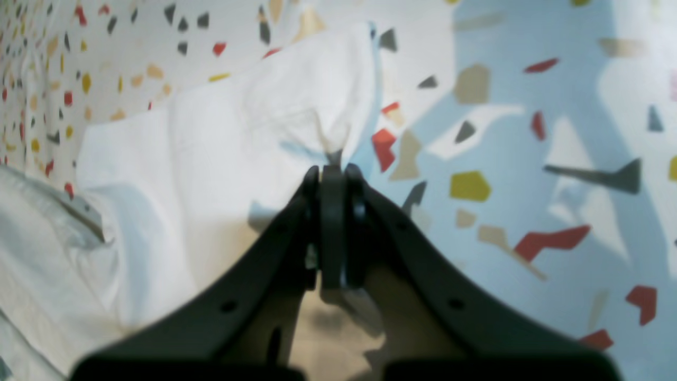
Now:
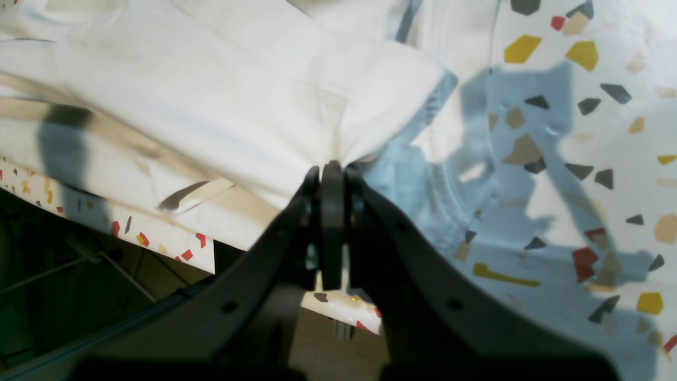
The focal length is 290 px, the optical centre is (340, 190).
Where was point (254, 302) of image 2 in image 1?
on the gripper
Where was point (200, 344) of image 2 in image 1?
on the gripper
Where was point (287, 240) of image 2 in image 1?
on the gripper
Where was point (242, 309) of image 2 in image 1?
on the gripper
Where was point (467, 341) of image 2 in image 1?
on the gripper
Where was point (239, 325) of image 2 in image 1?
on the gripper
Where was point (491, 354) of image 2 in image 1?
on the gripper
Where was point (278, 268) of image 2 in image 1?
on the gripper
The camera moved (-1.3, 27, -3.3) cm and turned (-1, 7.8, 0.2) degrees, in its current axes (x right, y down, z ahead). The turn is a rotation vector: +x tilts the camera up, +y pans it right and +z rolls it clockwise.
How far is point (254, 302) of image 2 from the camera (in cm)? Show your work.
Same point in image 1: it moves with the camera, so can't triangulate
Depth by eye ≈ 5.8 cm
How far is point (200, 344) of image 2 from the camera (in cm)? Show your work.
Same point in image 1: it moves with the camera, so can't triangulate
Depth by eye ≈ 4.8 cm
